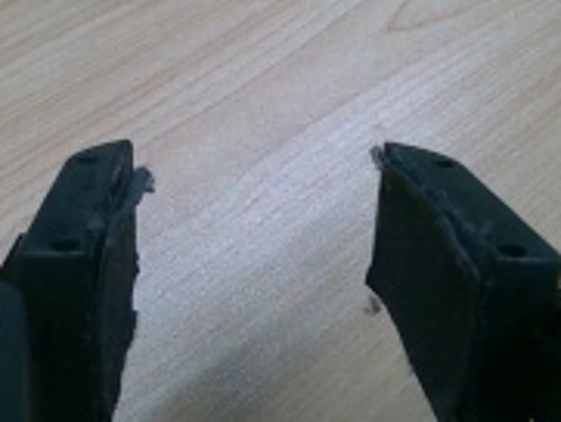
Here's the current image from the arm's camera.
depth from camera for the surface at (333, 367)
About 13.2 cm.
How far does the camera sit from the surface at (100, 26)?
About 17.4 cm from the camera.
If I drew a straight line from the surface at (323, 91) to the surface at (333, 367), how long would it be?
About 6.8 cm, straight-line.
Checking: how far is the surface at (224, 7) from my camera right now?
About 18.0 cm from the camera.
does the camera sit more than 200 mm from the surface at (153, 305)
no
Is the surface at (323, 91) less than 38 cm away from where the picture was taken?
yes
